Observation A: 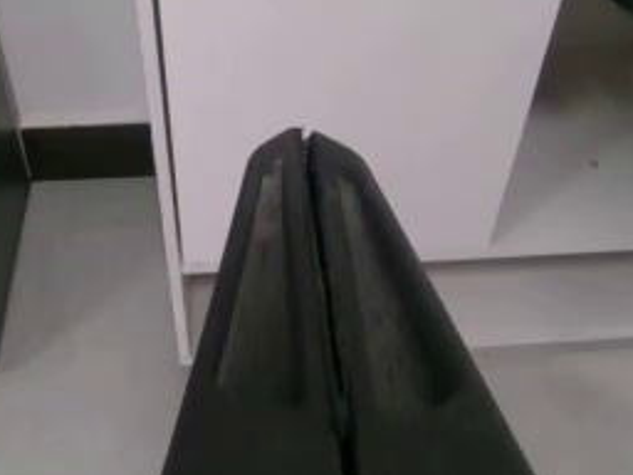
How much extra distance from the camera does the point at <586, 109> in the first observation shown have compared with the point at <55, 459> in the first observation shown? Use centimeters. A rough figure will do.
11 centimetres
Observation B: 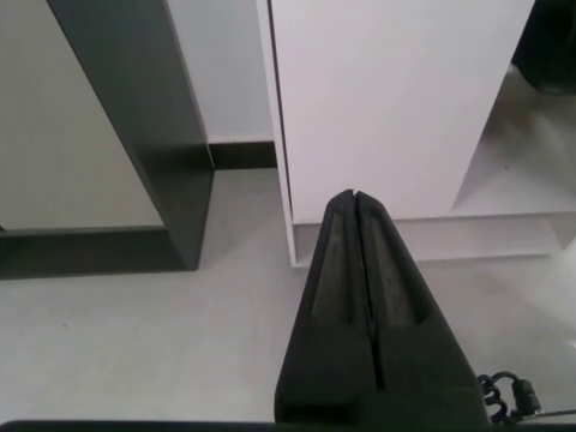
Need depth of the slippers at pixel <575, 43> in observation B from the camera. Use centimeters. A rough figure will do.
40 centimetres
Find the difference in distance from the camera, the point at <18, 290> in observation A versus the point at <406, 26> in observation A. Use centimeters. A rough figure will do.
25 centimetres
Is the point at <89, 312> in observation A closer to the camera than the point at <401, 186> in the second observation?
no
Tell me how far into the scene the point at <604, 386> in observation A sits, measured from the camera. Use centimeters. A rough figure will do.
67 centimetres
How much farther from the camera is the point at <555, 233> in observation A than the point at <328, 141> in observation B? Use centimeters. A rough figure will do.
18 centimetres
